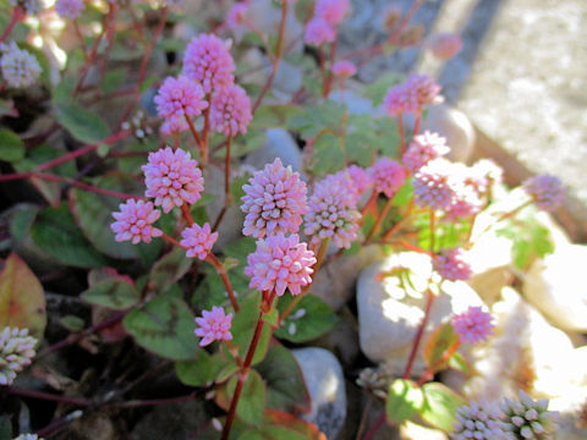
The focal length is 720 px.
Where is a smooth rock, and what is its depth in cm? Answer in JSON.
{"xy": [402, 308], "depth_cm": 15.9}
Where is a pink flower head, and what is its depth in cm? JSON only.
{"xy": [273, 201], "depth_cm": 10.5}
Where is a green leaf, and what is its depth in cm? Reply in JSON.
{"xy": [103, 216], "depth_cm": 15.8}
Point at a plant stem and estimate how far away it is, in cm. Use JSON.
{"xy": [225, 183], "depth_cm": 14.4}
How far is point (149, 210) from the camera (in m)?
0.112
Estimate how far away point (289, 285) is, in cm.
10.4
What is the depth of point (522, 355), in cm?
15.6
